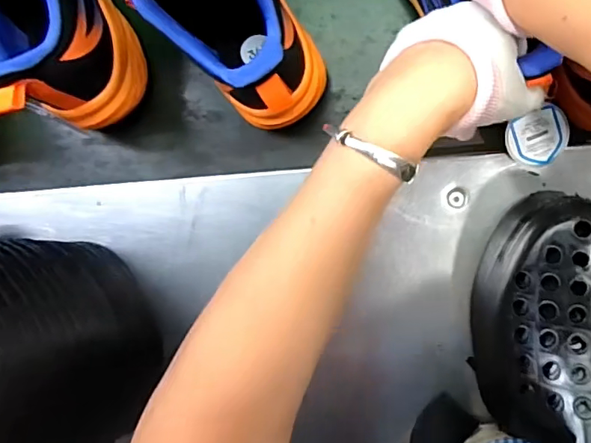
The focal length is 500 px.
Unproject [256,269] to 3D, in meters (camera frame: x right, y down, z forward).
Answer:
(-0.017, 0.022, 0.251)

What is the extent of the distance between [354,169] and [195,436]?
5.51 inches

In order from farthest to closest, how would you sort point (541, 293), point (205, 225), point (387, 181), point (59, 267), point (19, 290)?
point (205, 225) > point (59, 267) > point (19, 290) > point (541, 293) > point (387, 181)

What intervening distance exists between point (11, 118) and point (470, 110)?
16.00 inches

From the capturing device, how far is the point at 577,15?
20.7 centimetres

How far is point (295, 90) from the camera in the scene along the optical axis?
373mm

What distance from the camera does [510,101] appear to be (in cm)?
26.7

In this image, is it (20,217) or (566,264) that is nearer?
(566,264)

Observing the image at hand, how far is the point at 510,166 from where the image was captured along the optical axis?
35.9cm

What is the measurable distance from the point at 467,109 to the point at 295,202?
10.1cm

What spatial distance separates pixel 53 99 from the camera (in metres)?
0.381

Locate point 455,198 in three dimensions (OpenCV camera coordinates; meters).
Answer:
(0.123, -0.018, 0.369)

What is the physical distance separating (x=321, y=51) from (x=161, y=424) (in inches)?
11.69

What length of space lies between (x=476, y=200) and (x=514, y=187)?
3.1 cm

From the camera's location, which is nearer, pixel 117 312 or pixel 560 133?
pixel 560 133

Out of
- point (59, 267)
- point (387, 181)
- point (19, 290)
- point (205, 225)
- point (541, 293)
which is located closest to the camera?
point (387, 181)

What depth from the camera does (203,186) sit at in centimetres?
42.1

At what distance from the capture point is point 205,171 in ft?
1.448

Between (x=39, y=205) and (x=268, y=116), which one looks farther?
(x=39, y=205)

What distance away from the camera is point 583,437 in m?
0.255

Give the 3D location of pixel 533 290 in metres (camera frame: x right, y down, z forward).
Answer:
(0.143, 0.041, 0.284)

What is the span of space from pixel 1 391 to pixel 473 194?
1.027ft

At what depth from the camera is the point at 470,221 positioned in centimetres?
36.4
